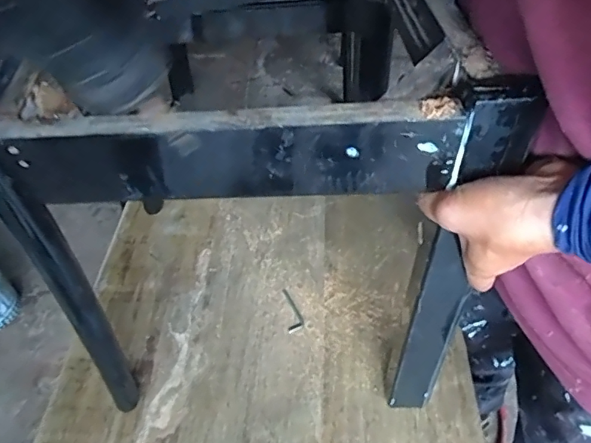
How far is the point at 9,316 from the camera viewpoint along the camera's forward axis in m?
1.288

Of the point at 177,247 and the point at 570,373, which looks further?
the point at 177,247

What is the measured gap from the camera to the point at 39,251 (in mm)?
407

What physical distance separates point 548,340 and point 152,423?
471mm

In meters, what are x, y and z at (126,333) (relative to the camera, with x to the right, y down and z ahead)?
(-0.249, 0.166, 0.690)

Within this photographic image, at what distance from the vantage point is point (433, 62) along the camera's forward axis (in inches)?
13.74

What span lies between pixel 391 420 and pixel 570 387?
9.69 inches

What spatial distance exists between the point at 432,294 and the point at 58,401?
0.515 meters

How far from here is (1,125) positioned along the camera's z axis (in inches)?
13.17

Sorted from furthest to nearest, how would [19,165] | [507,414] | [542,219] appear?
[507,414]
[19,165]
[542,219]

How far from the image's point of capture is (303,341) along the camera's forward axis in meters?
0.668

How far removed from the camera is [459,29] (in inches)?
14.60

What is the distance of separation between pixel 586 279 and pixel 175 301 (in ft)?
1.784

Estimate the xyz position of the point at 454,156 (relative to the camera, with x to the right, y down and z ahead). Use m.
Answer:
(0.108, -0.044, 0.326)

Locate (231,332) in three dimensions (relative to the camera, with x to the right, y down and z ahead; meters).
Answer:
(-0.093, 0.162, 0.683)

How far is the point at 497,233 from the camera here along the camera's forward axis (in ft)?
1.011

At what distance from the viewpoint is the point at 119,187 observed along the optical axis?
0.359 metres

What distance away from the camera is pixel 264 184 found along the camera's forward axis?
0.351 meters

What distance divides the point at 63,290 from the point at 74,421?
280 mm

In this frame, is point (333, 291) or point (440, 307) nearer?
point (440, 307)

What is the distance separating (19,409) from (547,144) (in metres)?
1.269

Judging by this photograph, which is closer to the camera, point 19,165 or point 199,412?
point 19,165

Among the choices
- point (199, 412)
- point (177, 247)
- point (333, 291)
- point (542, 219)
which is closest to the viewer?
point (542, 219)
